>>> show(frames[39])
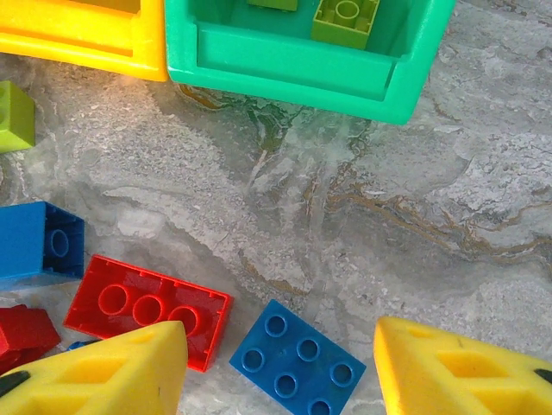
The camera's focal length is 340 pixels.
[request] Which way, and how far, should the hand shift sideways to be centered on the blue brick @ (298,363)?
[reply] 0.7 centimetres to the right
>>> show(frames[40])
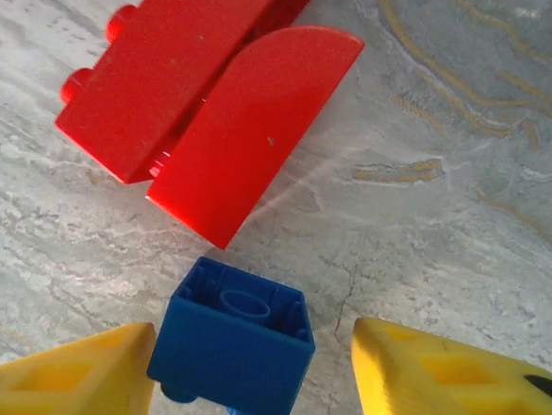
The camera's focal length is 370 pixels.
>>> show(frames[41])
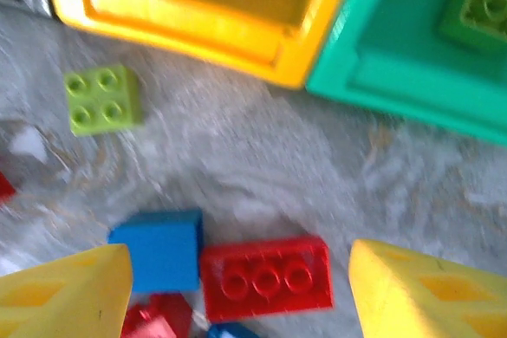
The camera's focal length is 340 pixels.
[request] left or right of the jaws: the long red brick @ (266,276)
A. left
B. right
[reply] B. right
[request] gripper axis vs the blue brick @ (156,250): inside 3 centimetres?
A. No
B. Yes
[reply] A. No
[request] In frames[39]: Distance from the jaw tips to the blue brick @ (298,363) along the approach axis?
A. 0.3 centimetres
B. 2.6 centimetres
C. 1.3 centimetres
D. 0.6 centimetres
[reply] B. 2.6 centimetres
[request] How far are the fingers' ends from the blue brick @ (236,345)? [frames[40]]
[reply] 2.2 centimetres
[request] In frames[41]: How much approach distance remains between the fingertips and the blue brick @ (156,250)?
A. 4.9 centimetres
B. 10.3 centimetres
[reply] A. 4.9 centimetres
